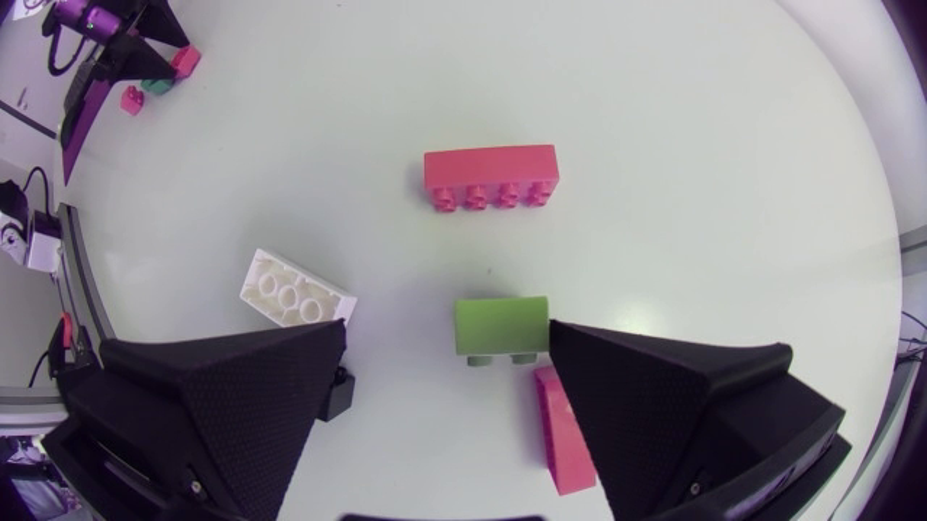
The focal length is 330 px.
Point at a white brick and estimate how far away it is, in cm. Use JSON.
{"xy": [296, 290], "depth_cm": 16.0}
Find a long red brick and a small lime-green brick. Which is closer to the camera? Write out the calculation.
Long red brick: at (493, 177), depth ≈ 14.9 cm
Small lime-green brick: at (504, 326), depth ≈ 10.6 cm
Compare the depths: 10.6 < 14.9
Closer: small lime-green brick
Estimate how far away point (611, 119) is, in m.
0.18
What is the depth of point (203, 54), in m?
0.25
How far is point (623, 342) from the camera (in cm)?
7.0
